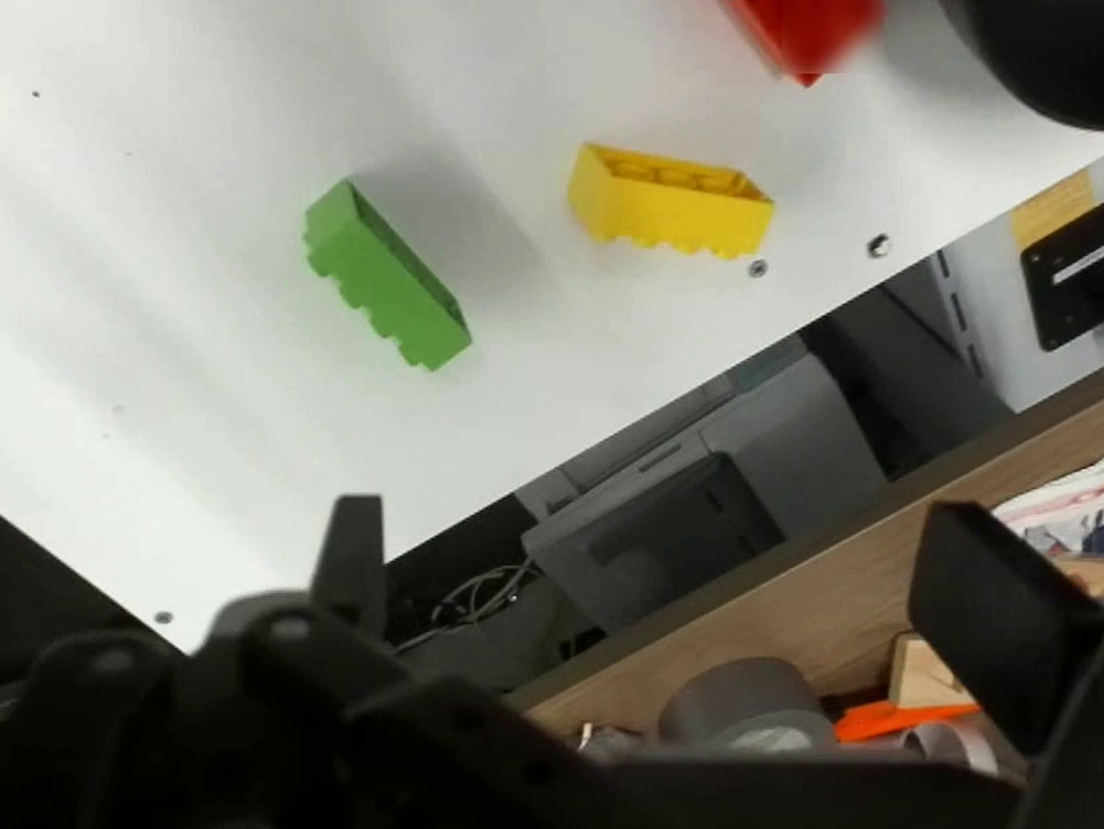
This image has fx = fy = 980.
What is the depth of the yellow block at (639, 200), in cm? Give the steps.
Real span ≈ 7.0 cm
Edges: (568, 187), (768, 224)
Apparent span = √((768 − 568)² + (224 − 187)²) = 203 px
Depth = focal length × real span / apparent span = 980 × 7.0 / 203 = 33.8 cm
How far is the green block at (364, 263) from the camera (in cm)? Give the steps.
Real span ≈ 7.0 cm
Edges: (313, 205), (451, 360)
Apparent span = √((451 − 313)² + (360 − 205)²) = 208 px
Depth = focal length × real span / apparent span = 980 × 7.0 / 208 = 33.0 cm
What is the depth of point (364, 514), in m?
0.148
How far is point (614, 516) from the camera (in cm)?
121.5
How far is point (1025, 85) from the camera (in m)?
0.291
